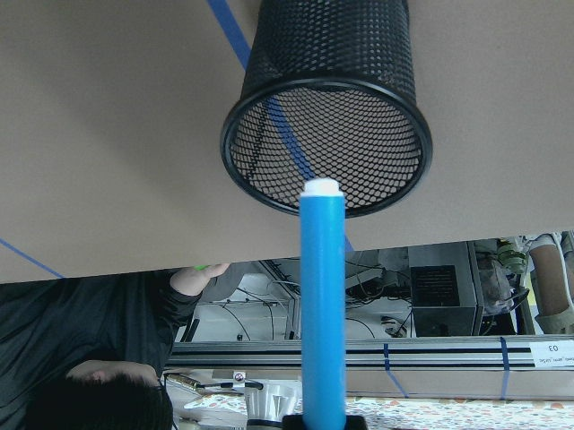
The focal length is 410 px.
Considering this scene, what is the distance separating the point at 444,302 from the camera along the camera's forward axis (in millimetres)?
1307

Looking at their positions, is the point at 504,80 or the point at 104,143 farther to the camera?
the point at 104,143

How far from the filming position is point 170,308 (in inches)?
41.54

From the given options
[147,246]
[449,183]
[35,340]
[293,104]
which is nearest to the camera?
[293,104]

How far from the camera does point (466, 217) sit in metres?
0.359

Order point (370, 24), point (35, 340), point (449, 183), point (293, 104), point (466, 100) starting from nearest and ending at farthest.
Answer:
point (370, 24)
point (293, 104)
point (466, 100)
point (449, 183)
point (35, 340)

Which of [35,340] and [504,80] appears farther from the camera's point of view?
[35,340]

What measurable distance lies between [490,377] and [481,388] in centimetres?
8.3

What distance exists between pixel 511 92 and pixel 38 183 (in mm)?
395

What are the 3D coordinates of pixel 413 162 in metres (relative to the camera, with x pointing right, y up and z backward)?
(0.057, 0.023, -0.186)

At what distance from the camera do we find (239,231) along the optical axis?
0.421m

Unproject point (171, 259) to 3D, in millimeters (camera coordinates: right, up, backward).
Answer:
(-137, -55, -491)

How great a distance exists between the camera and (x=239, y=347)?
107.0 centimetres

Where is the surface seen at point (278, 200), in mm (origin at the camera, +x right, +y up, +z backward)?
(-4, 6, -203)

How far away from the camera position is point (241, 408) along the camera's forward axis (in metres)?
1.181

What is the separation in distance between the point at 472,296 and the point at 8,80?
130.2cm

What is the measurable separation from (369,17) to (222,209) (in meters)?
0.251

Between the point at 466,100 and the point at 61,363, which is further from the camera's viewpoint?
the point at 61,363

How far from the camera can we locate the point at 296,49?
159mm

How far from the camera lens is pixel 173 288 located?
103.5 cm

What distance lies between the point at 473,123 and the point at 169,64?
0.199 metres

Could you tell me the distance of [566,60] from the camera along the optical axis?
22.9 cm

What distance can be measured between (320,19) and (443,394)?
100.5 centimetres
